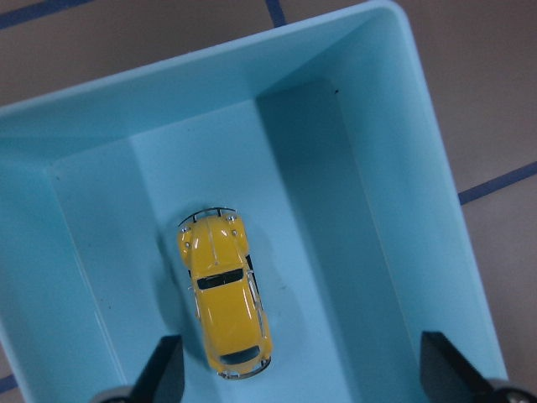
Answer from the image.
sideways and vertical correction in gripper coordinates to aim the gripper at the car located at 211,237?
5.1 cm to the left; 2.7 cm up

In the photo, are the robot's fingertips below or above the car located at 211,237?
below

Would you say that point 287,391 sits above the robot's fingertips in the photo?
no

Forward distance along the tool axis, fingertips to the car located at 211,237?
approximately 9.7 cm

